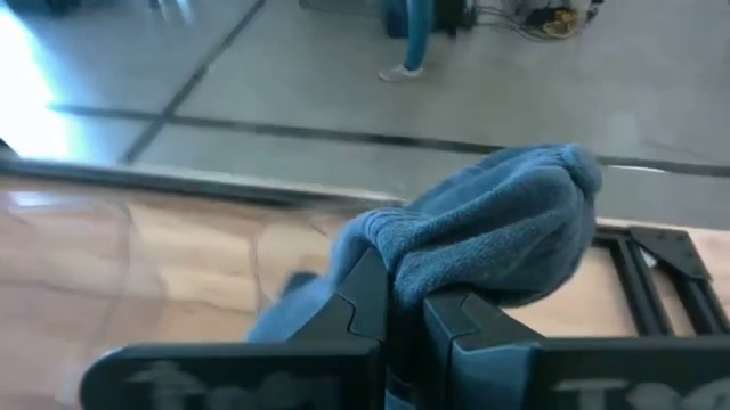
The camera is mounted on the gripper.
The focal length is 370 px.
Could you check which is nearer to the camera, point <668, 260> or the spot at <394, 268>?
The spot at <394, 268> is closest.
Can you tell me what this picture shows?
A robot gripper holds a bunched blue cloth over a shiny tan surface, with a grey floor and a person's lower leg and shoe in the background.
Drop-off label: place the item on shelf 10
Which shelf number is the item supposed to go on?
The item should go on shelf 10.
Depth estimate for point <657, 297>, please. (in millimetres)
The depth is 370 millimeters.
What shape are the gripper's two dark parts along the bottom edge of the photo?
They are long, flat bars with rounded outer ends and angled tips that point up toward the middle.
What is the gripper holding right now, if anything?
A blue cloth
